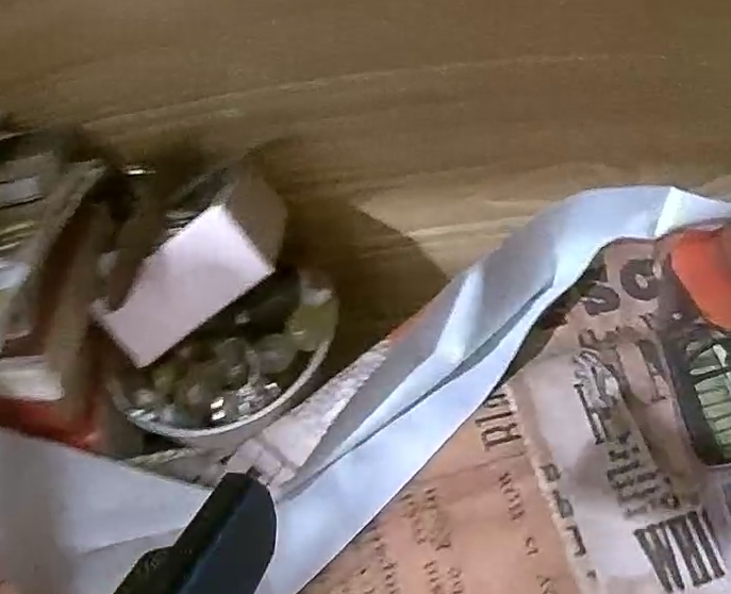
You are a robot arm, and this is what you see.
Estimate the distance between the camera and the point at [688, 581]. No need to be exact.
20 centimeters.
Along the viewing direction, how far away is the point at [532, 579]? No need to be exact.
22 centimeters.
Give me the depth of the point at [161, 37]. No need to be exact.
24 centimeters.
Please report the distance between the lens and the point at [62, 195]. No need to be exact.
24 centimeters.
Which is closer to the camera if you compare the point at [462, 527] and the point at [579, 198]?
The point at [462, 527].
